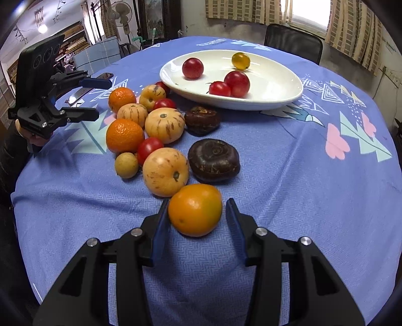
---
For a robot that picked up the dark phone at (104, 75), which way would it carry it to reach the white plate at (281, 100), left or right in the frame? right
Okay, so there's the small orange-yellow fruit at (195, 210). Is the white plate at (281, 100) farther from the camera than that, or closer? farther
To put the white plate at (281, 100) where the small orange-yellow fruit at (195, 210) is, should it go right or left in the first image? left
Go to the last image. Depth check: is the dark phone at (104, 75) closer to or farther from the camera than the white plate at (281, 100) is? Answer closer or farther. farther
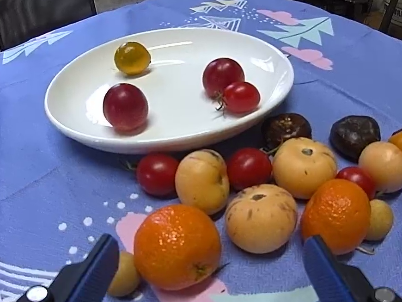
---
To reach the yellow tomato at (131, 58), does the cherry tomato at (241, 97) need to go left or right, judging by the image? left
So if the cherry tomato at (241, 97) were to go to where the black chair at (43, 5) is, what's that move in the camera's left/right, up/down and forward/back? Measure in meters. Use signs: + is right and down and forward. [-0.682, -0.557, 0.618]
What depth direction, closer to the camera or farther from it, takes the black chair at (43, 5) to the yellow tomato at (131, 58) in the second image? closer
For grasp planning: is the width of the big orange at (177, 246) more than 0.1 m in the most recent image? No.
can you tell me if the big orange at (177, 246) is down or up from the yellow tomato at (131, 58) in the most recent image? down
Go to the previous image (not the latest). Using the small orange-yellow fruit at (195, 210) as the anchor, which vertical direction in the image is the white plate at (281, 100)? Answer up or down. up
